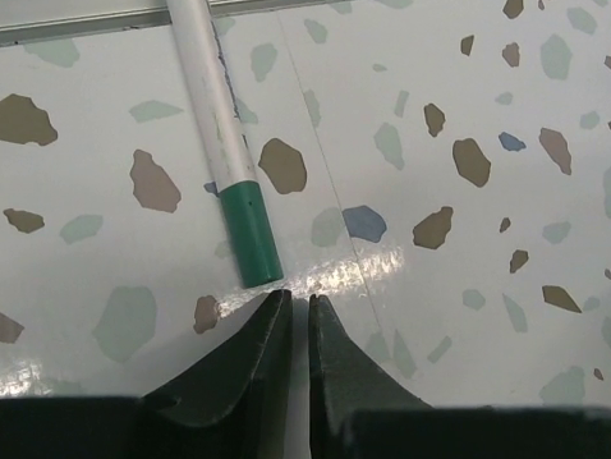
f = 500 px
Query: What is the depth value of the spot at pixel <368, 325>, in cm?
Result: About 16.1 centimeters
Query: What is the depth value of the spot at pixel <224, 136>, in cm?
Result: About 15.2 centimeters
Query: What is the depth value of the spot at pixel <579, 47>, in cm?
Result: About 20.5 centimeters
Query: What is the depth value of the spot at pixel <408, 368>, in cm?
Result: About 16.2 centimeters
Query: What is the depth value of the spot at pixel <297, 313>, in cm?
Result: About 12.0 centimeters
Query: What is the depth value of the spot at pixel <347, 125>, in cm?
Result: About 17.1 centimeters
